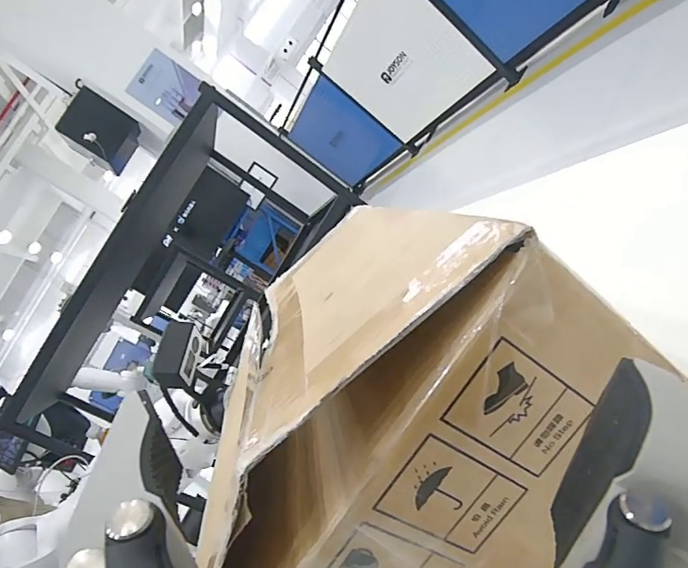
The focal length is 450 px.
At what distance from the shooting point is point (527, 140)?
7.502ft

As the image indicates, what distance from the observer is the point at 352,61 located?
3.542 metres

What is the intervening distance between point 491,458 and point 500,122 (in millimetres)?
2926

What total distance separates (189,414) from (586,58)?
249.4 cm

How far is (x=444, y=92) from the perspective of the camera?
335.4 cm

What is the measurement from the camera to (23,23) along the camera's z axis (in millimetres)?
3694

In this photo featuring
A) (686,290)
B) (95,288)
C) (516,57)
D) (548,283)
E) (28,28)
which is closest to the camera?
(548,283)

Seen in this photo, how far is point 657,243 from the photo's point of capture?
29.5 cm

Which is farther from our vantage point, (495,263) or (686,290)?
(686,290)

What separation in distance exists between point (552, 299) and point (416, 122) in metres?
3.864

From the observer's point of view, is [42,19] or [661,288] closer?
[661,288]

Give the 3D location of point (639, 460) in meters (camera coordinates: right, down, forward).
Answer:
(0.051, 0.031, 0.070)

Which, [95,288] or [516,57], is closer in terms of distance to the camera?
[95,288]

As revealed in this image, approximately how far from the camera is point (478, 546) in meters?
0.155

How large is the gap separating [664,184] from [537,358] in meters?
0.266

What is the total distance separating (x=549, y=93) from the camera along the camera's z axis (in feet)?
7.741

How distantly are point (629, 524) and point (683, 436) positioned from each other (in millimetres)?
21

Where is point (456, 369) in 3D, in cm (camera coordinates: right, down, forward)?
(3.6, 2.9, 14.3)

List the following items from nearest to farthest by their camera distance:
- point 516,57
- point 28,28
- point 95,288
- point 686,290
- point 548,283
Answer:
point 548,283
point 686,290
point 95,288
point 516,57
point 28,28

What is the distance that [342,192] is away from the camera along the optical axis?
1091mm

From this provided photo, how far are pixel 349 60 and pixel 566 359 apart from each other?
12.425 ft

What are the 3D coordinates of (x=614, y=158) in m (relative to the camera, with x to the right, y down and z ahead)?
(0.243, -0.112, 0.398)

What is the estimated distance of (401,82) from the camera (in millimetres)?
3477
